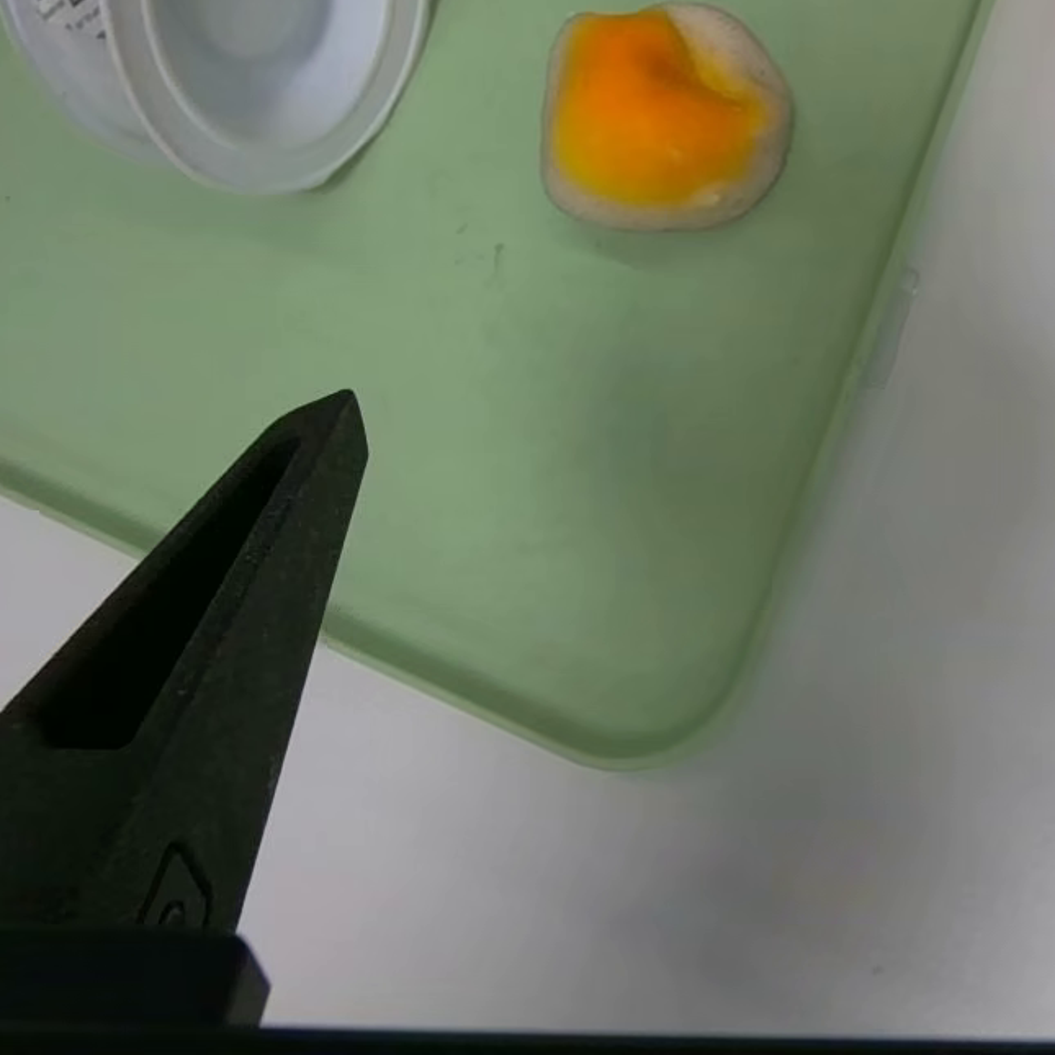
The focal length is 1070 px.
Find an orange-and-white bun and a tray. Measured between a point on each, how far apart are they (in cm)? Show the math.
Orange-and-white bun: pixel (663, 95), depth ≈ 24.3 cm
Tray: pixel (53, 313), depth ≈ 33.6 cm
Gap in the image plane ≈ 19.9 cm
Depth gap = 33.6 - 24.3 = 9.3 cm
Total distance = sqrt(gap in the image plane^2 + depth gap^2) = sqrt(19.9^2 + 9.3^2) = 22.0 cm
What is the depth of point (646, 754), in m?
0.258
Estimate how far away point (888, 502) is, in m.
0.254
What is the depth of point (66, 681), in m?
0.075
